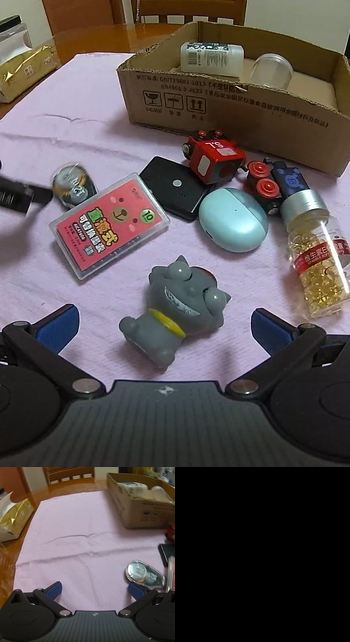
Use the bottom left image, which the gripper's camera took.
Input: Which has the larger distance to the camera, the spot at pixel (66, 562) or the pink cloth at (75, 537)? Format: JSON
Output: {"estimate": "pink cloth at (75, 537)"}
Input: how far away is the spot at pixel (92, 530) from the camera in this shot
Report lengths in cm. Format: JSON
Output: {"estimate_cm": 21.5}
Input: how far is it the spot at pixel (55, 500) to the pink cloth at (75, 537)
Report lengths in cm. Format: JSON
Output: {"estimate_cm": 21.1}
Input: I want the one farther from the camera, the spot at pixel (55, 500) or the spot at pixel (96, 596). Format: JSON
Output: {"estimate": "spot at pixel (55, 500)"}
Input: What's the depth to the spot at pixel (99, 577)? Report lengths in cm. Format: JSON
Output: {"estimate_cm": 15.8}
Input: Compared with the spot at pixel (91, 514), is the spot at pixel (29, 560) farther from the camera? Format: JSON
Output: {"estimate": false}
Input: I'm wondering how far the spot at pixel (99, 577) is from the spot at pixel (92, 530). Report lengths in cm. Format: JSON
Output: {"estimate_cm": 10.4}
